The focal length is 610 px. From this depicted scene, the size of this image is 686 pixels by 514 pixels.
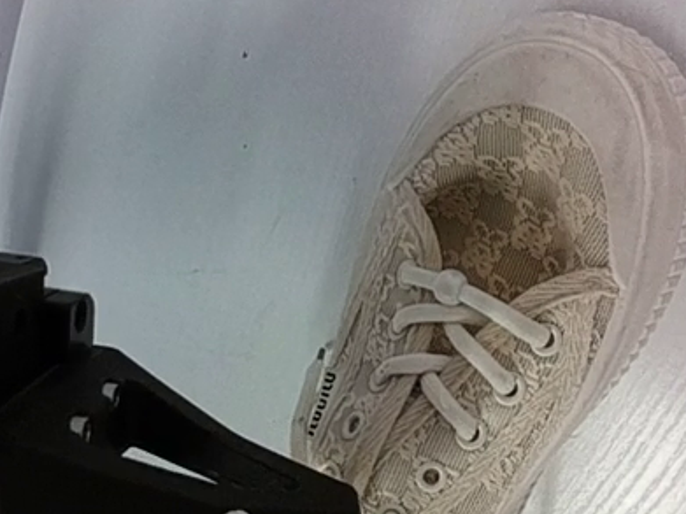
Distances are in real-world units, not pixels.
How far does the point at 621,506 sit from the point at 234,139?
239 millimetres

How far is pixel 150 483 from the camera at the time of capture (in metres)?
0.10

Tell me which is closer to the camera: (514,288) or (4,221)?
(514,288)

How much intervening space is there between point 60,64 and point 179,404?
1.270 ft

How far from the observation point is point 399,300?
17.9 centimetres

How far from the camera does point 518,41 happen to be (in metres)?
0.15

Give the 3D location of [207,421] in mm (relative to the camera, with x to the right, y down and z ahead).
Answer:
(-32, 40, 140)

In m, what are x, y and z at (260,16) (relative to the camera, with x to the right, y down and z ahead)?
(-0.038, -0.119, 0.282)

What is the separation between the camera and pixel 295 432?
19.9cm

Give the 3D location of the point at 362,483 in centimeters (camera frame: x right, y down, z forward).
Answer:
(0.6, 6.1, 15.6)

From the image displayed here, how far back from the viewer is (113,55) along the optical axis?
1.217 feet

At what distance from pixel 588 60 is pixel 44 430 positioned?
0.493ft

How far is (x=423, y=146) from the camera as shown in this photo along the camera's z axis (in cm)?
17.4

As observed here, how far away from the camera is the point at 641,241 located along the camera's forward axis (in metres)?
0.14

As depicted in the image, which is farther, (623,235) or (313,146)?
(313,146)

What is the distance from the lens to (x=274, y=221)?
282 mm

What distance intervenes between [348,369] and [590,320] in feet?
0.24

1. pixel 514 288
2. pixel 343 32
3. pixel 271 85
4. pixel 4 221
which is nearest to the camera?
pixel 514 288

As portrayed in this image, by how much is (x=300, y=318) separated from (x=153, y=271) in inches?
4.75

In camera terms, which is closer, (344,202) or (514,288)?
(514,288)

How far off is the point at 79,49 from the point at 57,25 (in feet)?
0.18

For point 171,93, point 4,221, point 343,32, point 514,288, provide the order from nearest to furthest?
point 514,288 → point 343,32 → point 171,93 → point 4,221

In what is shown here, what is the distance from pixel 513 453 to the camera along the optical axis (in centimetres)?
15.5
